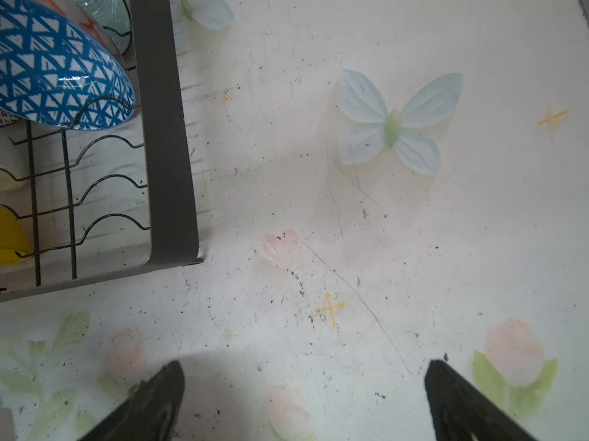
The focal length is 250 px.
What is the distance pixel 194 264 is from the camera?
23.3 centimetres

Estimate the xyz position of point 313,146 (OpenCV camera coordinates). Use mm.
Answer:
(18, -62, 226)

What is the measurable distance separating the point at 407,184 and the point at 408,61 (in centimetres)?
10.3

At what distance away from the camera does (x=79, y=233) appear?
260 mm

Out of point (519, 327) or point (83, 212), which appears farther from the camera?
point (83, 212)

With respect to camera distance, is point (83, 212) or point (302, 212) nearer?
point (302, 212)

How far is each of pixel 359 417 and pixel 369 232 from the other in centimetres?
14.1

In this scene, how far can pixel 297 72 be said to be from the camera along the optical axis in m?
0.238

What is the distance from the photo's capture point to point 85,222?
260mm

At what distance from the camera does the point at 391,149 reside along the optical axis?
213mm

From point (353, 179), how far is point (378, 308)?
104mm

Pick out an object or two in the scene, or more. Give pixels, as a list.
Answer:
- black wire dish rack [165, 153]

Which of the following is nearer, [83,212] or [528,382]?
[528,382]

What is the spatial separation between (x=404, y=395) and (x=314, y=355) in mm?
76

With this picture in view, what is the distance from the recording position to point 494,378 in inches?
6.93

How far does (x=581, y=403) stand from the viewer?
16.4cm

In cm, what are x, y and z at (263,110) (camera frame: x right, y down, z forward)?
(-2.9, -9.7, 24.0)

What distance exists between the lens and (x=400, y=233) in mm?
203
